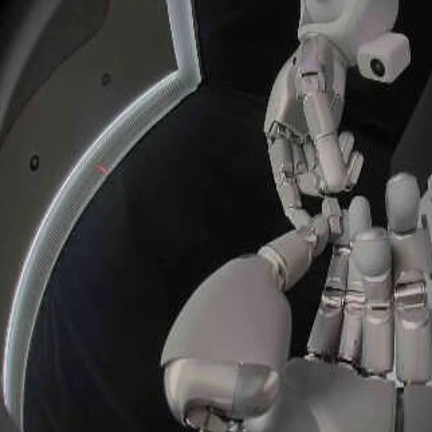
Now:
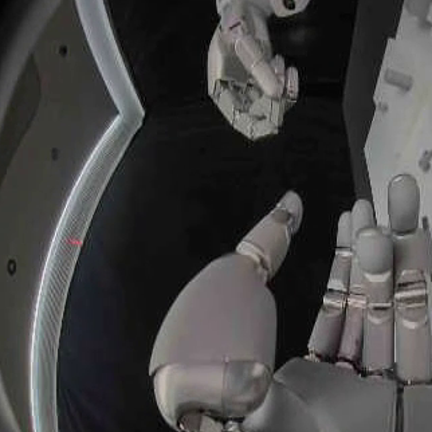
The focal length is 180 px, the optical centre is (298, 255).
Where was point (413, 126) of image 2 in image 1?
out of view
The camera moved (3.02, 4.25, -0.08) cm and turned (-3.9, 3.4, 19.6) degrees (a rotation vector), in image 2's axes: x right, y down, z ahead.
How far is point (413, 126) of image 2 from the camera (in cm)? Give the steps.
Same point in image 1: out of view, so can't triangulate
Depth ≈ 19.0 cm
